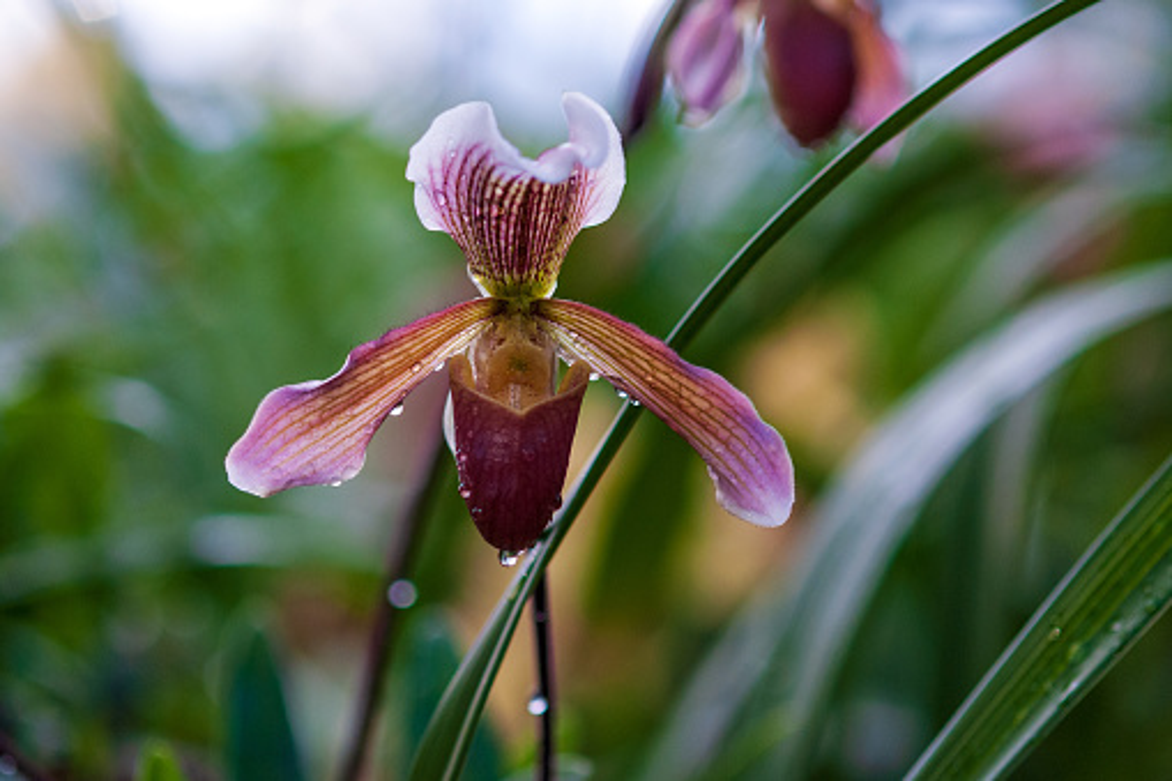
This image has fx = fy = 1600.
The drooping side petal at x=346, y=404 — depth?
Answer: About 10.4 inches
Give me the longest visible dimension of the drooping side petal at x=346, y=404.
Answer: About 2.1 inches
